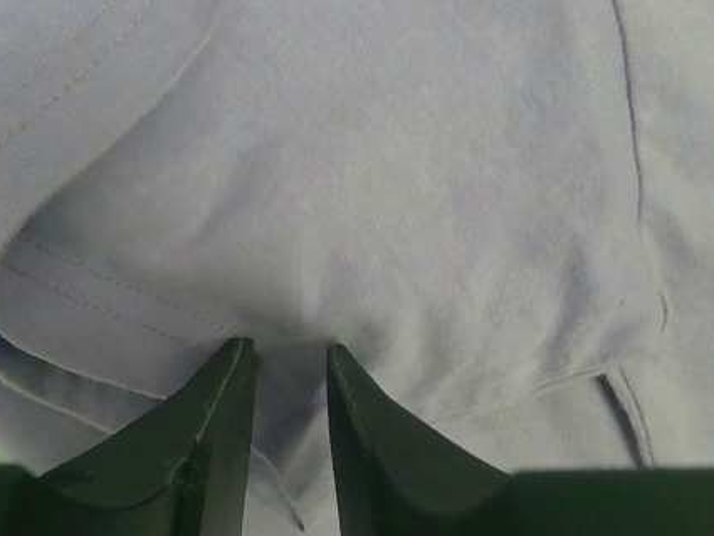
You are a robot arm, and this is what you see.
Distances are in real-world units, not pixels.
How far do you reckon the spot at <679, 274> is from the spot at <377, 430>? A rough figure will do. 121 millimetres
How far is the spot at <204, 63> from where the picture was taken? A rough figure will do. 123 millimetres
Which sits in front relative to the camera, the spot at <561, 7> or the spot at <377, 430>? the spot at <377, 430>
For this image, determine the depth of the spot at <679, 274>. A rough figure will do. 179 millimetres
